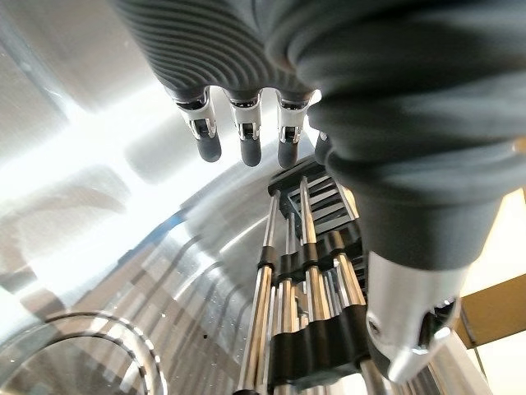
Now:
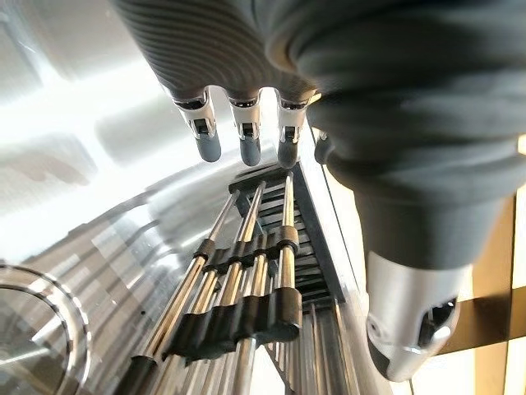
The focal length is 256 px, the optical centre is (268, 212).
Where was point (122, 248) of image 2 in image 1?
[170, 269]
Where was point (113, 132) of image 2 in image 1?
[141, 154]
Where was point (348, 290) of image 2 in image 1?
hidden
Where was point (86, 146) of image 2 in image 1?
[120, 174]
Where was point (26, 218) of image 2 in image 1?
[77, 254]
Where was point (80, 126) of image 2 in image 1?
[111, 155]
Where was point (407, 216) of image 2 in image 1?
on the gripper
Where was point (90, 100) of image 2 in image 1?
[116, 128]
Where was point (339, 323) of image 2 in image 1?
hidden
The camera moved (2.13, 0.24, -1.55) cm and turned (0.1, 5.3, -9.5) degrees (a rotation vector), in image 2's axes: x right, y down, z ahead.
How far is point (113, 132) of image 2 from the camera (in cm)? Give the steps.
In image 1: (141, 154)
Lens distortion: small
Corrected for the turn = (141, 154) rotated by (-0.1, -5.3, 9.5) degrees = (122, 128)
Disparity in x = 122 - 113 = 9 px, too small to triangulate
Depth ~ 32.4 cm
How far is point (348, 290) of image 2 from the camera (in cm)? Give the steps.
In image 1: hidden, so can't triangulate
Depth ~ 41.1 cm
